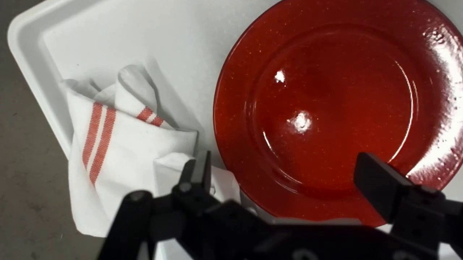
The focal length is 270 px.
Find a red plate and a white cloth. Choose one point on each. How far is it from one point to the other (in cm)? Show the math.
Red plate: pixel (340, 85), depth ~ 27.9 cm
White cloth: pixel (131, 152), depth ~ 28.7 cm
Offset in the image plane ~ 23.4 cm
Depth offset = 28.7 - 27.9 = 0.8 cm
Straight-line distance = sqrt(offset in the image plane**2 + depth offset**2) = sqrt(23.4**2 + 0.8**2) = 23.4 cm
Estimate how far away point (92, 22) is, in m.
0.304
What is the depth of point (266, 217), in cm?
32.1
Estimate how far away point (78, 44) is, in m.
0.313
